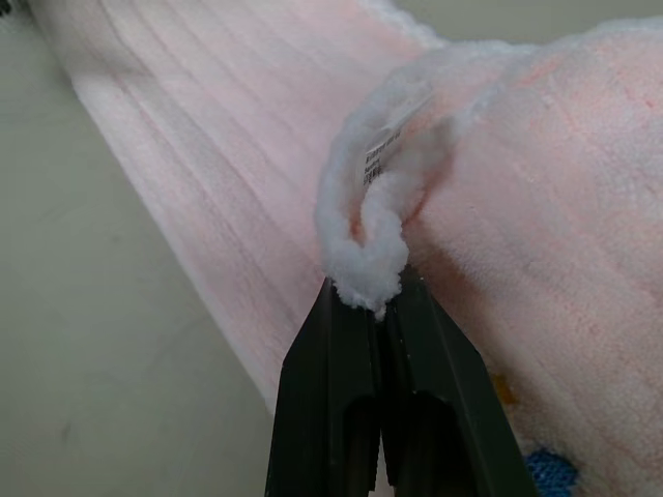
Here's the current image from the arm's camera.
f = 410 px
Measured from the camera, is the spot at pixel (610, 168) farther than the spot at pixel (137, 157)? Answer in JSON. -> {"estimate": false}
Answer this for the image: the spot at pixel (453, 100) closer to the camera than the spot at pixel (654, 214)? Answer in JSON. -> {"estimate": false}
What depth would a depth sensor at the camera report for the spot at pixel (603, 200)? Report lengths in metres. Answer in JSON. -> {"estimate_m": 0.081}
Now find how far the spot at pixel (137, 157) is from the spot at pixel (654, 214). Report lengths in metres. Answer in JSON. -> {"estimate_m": 0.144}
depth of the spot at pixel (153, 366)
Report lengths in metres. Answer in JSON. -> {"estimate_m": 0.121}
